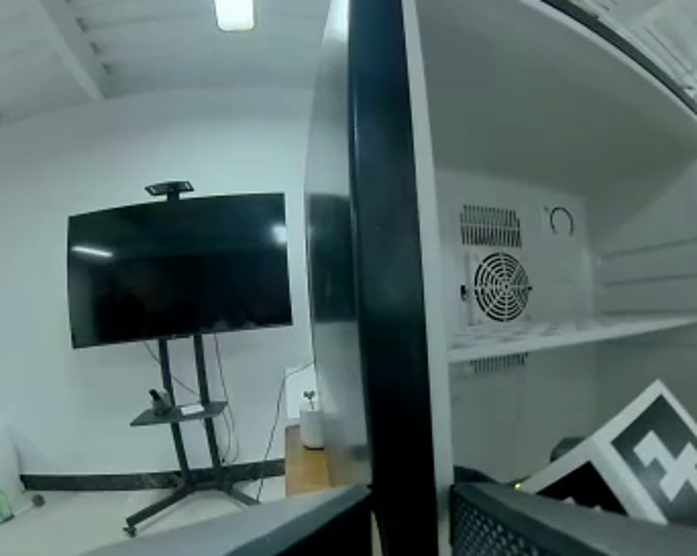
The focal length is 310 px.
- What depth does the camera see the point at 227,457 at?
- Around 179 cm.
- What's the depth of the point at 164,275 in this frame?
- Around 155 cm.
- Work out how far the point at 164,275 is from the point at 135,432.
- Around 114 cm.
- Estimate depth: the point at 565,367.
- Around 34 cm.
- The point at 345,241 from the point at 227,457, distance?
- Around 219 cm.
